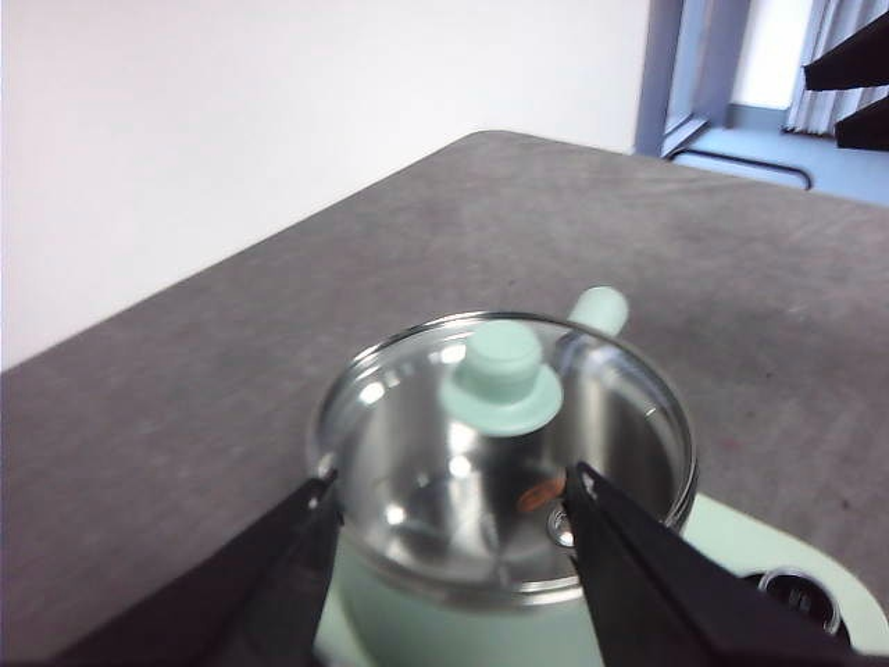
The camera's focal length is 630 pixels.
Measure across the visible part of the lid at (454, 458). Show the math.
Real size ≈ 15.4 cm
Edges: (313, 458), (695, 458)
Size in pixels = 695 - 313 = 382 px
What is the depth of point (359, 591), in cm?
25.0
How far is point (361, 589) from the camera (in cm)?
24.7
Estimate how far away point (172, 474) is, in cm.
44.0
